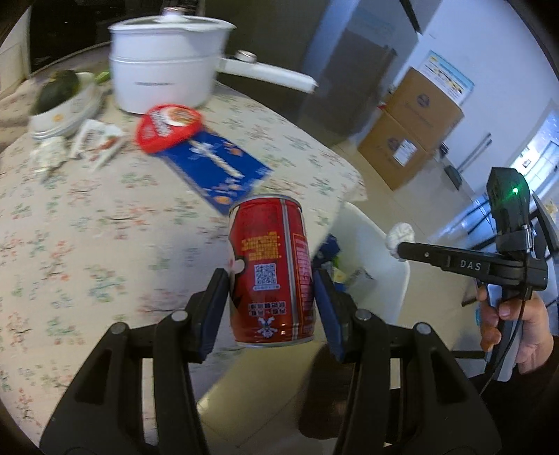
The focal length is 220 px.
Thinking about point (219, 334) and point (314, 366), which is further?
point (314, 366)

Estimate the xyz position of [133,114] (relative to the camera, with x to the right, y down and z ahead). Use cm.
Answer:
(-25.7, -19.7, 30.6)

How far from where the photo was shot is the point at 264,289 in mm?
103

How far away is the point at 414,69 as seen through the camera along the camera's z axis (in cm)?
66.3

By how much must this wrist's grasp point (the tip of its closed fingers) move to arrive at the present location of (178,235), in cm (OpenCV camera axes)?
(-10.2, -1.8, 9.3)

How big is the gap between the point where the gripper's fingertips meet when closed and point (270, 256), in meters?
0.027

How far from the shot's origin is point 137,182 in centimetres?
24.0

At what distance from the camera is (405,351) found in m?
0.062

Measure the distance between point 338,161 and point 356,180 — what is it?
0.052 meters

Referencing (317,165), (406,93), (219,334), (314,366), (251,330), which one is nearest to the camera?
(251,330)

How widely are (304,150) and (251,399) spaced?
561 millimetres

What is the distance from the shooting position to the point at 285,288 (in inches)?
4.06

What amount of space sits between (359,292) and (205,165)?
1.362ft

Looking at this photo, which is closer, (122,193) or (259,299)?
(259,299)

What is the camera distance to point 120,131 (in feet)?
0.783

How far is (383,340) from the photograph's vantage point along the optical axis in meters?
0.060

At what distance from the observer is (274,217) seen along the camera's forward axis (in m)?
0.118

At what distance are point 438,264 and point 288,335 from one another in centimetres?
15.6

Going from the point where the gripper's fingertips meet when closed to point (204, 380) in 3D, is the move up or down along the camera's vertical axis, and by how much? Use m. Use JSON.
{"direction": "down", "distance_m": 0.113}

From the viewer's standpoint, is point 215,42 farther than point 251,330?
Yes

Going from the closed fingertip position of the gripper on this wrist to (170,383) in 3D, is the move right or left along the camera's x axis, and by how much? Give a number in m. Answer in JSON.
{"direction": "left", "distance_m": 0.029}

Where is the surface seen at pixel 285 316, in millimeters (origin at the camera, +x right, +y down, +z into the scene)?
(7, 47, 97)

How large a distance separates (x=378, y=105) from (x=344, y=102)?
1.927ft

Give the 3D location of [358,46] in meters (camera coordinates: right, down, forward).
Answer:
(0.242, -0.480, 0.409)

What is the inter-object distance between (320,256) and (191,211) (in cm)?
33.1

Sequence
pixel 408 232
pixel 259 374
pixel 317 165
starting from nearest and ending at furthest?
pixel 408 232 → pixel 317 165 → pixel 259 374

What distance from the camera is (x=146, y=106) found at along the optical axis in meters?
0.286
